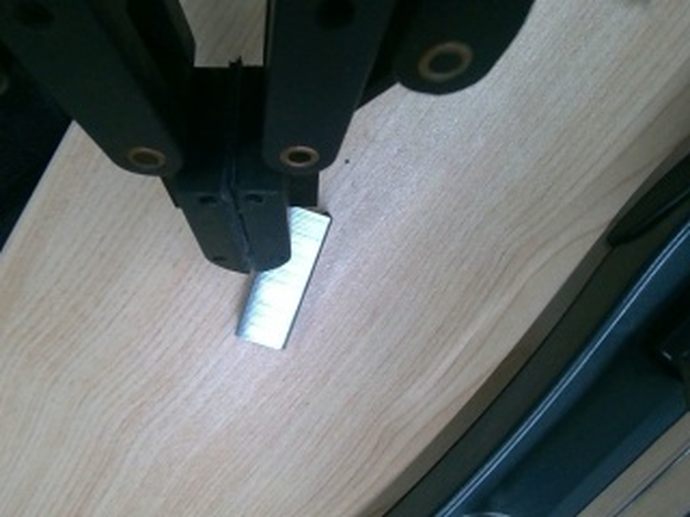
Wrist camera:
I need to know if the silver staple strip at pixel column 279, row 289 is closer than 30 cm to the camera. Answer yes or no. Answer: yes
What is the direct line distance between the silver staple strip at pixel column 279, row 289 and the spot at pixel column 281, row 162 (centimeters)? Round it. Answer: 5 cm
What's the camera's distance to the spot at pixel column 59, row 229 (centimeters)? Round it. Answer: 11 cm
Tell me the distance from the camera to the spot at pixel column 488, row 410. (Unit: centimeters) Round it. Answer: 13 cm
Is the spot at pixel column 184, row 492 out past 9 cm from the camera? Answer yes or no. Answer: yes
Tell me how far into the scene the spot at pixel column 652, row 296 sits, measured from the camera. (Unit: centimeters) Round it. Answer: 12 cm
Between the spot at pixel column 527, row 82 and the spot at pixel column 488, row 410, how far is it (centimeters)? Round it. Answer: 9 cm
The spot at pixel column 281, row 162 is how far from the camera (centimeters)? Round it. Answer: 7 cm
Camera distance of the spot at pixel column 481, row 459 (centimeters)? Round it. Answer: 12 cm
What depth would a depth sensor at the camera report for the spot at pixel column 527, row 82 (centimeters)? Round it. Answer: 11 cm
